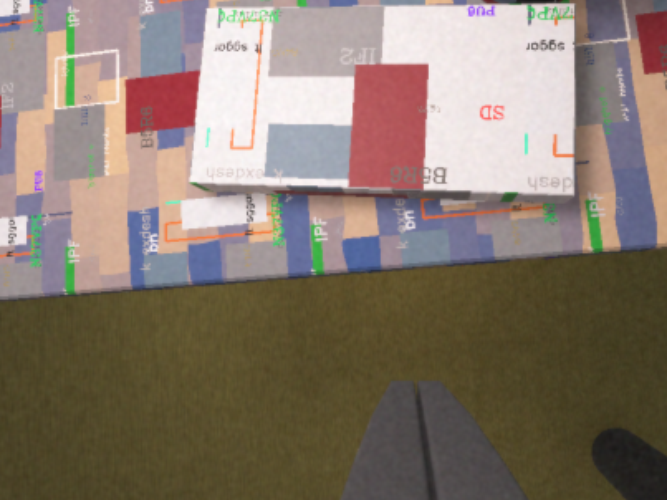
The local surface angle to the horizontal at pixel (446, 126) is 0 deg.
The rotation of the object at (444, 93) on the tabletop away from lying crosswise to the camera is 4 deg.
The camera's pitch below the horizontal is 79 deg.
